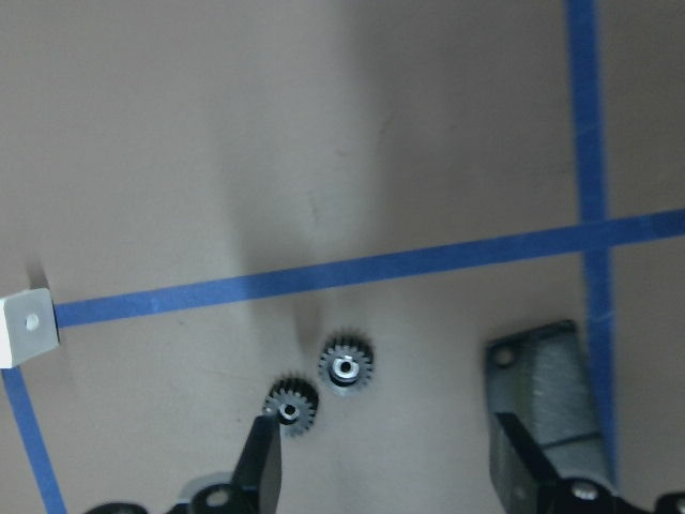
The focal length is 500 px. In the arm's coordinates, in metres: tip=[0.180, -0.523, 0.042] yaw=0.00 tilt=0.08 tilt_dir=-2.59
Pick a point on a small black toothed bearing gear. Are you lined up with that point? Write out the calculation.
Small black toothed bearing gear: at (346, 361)
Spot straight below the gripper: (383, 384)
Error right in the picture ≈ -0.015 m
Error up in the picture ≈ 0.012 m
Picture right, in the arm's axes = (cos(yaw), sin(yaw)) = (cos(0.00), sin(0.00)) = (1.000, 0.000)
Picture up, in the arm's axes = (-sin(yaw), cos(yaw)) = (0.000, 1.000)
Move = error right × picture right + error up × picture up = -0.015 × (1.000, 0.000) + 0.012 × (0.000, 1.000) = (-0.015, 0.012) m
Target = tip + move = (0.180, -0.523) + (-0.015, 0.012) = (0.165, -0.511) m
Length of the move = √((-0.015)² + 0.012²) = 0.019 m
Lined up (within 0.02 m)? 0.019 < 0.02, so yes
